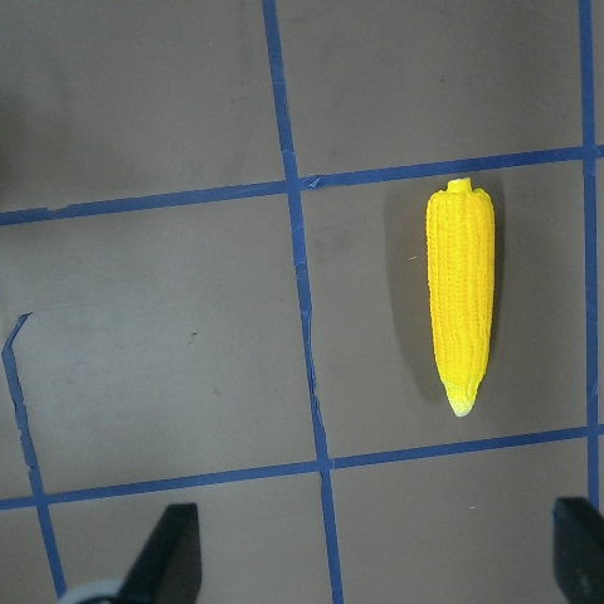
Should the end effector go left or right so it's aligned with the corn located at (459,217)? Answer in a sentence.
In the photo, the corn located at (459,217) is found to the right of the gripper.
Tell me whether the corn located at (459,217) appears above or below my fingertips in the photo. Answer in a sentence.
In the photo, the corn located at (459,217) is above the fingertips.
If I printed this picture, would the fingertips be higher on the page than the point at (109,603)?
Yes.
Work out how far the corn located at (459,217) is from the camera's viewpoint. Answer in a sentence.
The distance from the camera to the corn located at (459,217) comes out to 0.423 m.
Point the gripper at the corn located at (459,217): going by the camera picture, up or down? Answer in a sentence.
To point straight at the corn located at (459,217), the robot's hand shifts in its camera picture up.
